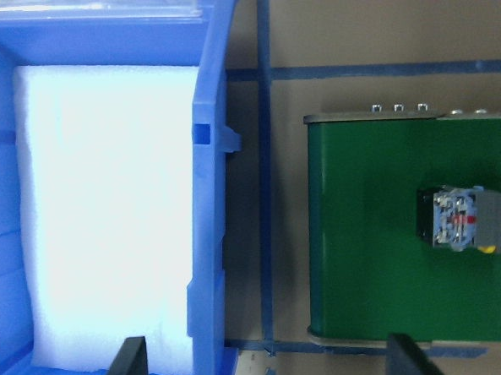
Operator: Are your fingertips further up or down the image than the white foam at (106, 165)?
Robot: Down.
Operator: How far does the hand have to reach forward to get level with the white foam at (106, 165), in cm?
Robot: Roughly 16.2 centimeters.
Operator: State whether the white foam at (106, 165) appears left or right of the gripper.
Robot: Left.
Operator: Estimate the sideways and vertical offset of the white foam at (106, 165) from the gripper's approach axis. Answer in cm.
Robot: Left by 11.5 centimeters / up by 7.1 centimeters.
